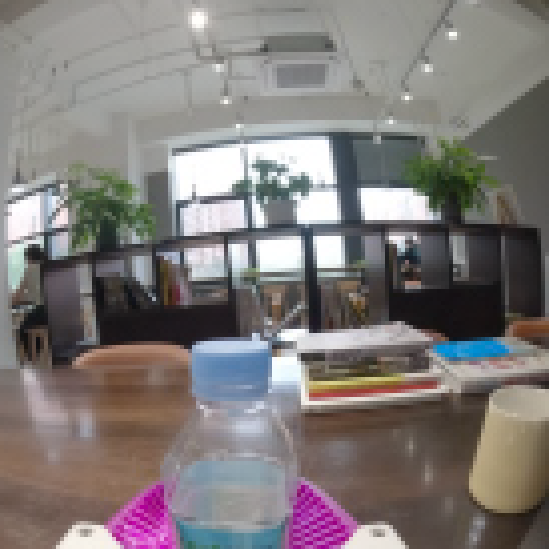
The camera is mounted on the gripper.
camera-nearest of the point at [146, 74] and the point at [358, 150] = The point at [146, 74].
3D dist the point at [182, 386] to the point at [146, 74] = 4.95 m.
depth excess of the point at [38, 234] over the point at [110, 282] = 4.20 m.
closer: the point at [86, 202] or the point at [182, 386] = The point at [182, 386].
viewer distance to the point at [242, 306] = 1.73 m.
